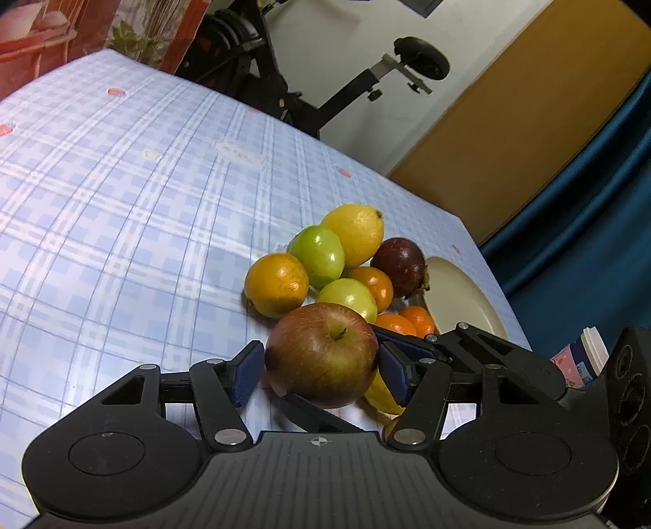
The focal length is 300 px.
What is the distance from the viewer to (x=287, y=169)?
350 millimetres

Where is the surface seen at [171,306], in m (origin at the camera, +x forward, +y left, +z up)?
(0.167, 0.090, -0.021)

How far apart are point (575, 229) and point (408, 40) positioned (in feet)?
2.22

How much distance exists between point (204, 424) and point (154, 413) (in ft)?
0.04

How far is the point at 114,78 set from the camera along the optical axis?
0.27 metres

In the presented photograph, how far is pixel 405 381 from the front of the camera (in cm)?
10.1

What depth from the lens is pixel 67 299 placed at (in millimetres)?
126

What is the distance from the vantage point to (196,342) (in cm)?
16.3

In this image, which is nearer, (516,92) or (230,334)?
(230,334)

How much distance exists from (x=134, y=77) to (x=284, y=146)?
0.814ft

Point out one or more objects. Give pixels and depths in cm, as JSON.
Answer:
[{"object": "cloth", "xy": [122, 204], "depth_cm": 18.5}, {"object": "plate", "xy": [460, 293], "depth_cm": 39.6}]

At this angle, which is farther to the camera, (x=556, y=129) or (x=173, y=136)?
(x=556, y=129)

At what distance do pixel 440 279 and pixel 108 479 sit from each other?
1.292ft

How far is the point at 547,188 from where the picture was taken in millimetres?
595

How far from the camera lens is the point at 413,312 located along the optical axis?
266 millimetres

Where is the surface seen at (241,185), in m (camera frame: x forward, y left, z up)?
(0.280, 0.077, 0.084)

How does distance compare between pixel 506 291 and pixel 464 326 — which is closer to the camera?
pixel 464 326

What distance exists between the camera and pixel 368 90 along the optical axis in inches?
34.27
